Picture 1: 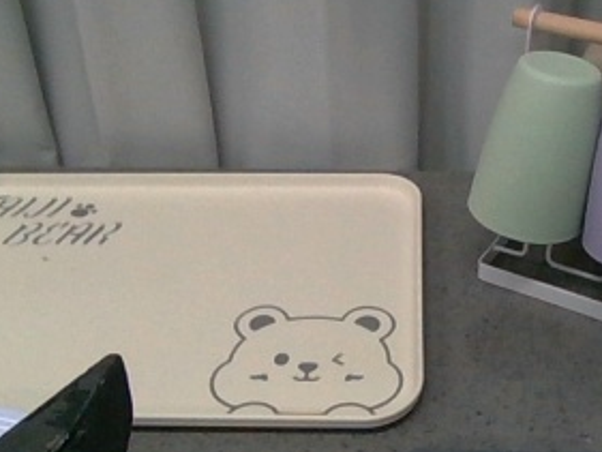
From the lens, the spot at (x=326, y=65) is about 69 cm away.
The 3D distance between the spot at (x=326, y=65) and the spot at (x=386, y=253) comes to 17 cm.
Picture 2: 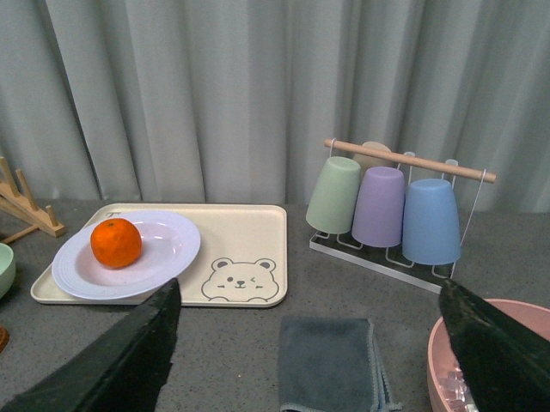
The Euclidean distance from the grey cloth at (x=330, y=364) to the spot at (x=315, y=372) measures 2 cm.
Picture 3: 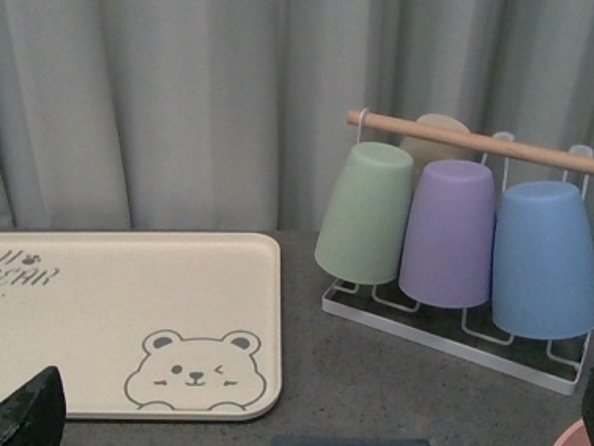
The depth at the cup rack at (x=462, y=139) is 53 cm.
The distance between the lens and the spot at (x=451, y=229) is 51 cm.
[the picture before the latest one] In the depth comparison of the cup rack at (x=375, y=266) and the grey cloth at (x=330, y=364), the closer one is the grey cloth.
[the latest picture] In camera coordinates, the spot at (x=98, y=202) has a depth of 72 cm.
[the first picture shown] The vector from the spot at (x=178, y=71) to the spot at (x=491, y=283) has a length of 31 cm.
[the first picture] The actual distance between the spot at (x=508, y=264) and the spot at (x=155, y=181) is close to 31 cm.
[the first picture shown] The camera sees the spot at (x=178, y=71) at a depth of 72 cm.
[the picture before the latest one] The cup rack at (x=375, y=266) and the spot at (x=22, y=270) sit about 58 cm from each other.
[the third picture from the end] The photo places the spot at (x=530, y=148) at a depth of 52 cm.
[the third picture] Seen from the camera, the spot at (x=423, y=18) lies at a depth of 67 cm.
